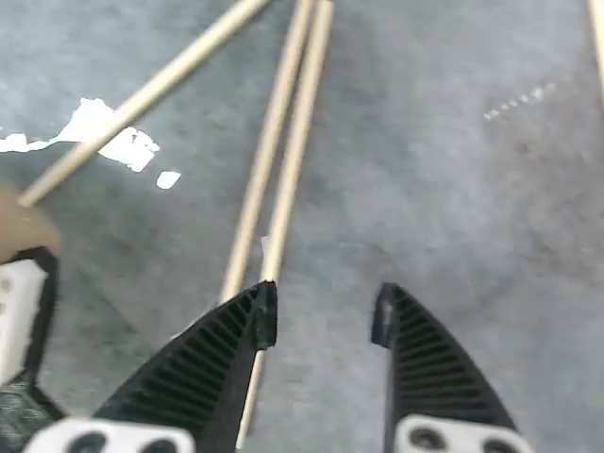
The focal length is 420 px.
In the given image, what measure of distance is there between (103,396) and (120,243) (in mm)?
72

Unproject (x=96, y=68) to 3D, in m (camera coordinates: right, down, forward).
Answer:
(-0.089, -0.066, 0.178)

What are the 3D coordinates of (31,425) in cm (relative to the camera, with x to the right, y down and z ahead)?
(-12.6, 8.9, 19.0)

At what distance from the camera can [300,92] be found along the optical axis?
17.7 centimetres

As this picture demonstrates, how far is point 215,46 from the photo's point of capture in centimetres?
17.7

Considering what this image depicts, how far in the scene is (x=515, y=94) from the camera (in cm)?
18.0

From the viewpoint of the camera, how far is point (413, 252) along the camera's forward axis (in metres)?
0.187

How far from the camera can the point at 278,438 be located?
196 mm

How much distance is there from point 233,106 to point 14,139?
94 millimetres

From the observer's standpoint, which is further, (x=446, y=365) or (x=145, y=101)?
(x=145, y=101)

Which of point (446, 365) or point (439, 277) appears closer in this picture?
point (446, 365)

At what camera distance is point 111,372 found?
0.631 feet

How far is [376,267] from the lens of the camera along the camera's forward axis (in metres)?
0.188

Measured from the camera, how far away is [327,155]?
182mm

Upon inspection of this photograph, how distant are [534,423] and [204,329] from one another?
6.71 inches

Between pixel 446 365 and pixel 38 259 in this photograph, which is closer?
pixel 446 365

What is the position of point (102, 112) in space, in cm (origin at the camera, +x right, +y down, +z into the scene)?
(-8.8, -4.8, 18.0)

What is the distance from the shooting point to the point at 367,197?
7.26 inches

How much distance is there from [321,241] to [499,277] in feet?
0.264

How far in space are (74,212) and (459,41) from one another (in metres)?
0.178
